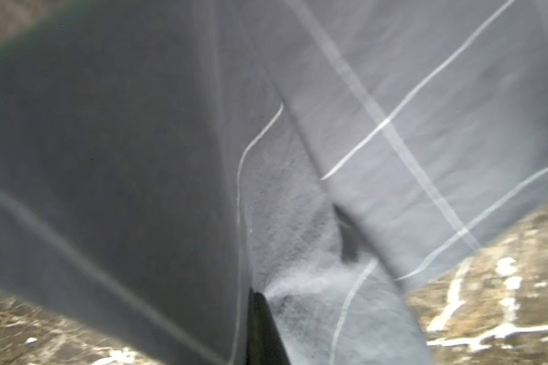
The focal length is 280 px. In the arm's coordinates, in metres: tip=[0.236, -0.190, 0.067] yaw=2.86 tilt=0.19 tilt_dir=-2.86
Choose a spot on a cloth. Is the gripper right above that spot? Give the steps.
Cloth: at (315, 94)
Spot straight below the gripper: (224, 213)
Offset right in the picture ≈ 0.043 m
Offset up in the picture ≈ 0.059 m
Picture right, in the arm's axes = (cos(yaw), sin(yaw)) = (cos(2.86), sin(2.86)) = (-0.961, 0.278)
Picture up, in the arm's axes = (-sin(yaw), cos(yaw)) = (-0.278, -0.961)
Move = offset right × picture right + offset up × picture up = 0.043 × (-0.961, 0.278) + 0.059 × (-0.278, -0.961) = (-0.058, -0.045) m
Target = tip + move = (0.236, -0.190) + (-0.058, -0.045) = (0.178, -0.235) m
Length of the move = √((-0.058)² + (-0.045)²) = 0.073 m
Lined up (within 0.02 m)? 0.073 ≥ 0.02, so no
